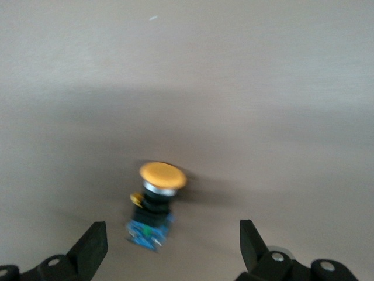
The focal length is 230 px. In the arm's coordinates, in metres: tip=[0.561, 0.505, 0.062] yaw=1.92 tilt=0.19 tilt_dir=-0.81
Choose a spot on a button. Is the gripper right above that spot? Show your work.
Button: pixel (156, 203)
Spot straight below the gripper: (187, 190)
Gap right in the image ≈ -0.025 m
Gap up in the image ≈ -0.006 m
Image right, in the arm's axes = (cos(yaw), sin(yaw)) = (cos(1.92), sin(1.92)) = (-0.342, 0.940)
Image up, in the arm's axes = (-sin(yaw), cos(yaw)) = (-0.940, -0.342)
Move = gap right · image right + gap up · image up = -0.025 · (-0.342, 0.940) + (-0.006) · (-0.940, -0.342) = (0.014, -0.021) m
Goal = tip + move = (0.561, 0.505) + (0.014, -0.021) = (0.575, 0.484) m
Length of the move = √(0.014² + (-0.021)²) = 0.025 m
Lined up (within 0.02 m)? 0.025 ≥ 0.02, so no
